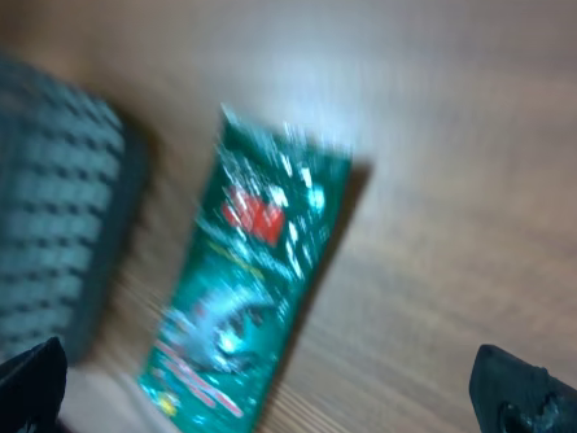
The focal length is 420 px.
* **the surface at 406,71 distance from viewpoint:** 30.0 centimetres.
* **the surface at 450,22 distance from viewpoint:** 28.6 centimetres.
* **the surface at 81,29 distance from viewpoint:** 51.6 centimetres.
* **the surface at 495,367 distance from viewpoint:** 8.8 centimetres.
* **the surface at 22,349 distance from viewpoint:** 42.3 centimetres.
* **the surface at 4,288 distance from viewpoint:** 37.3 centimetres.
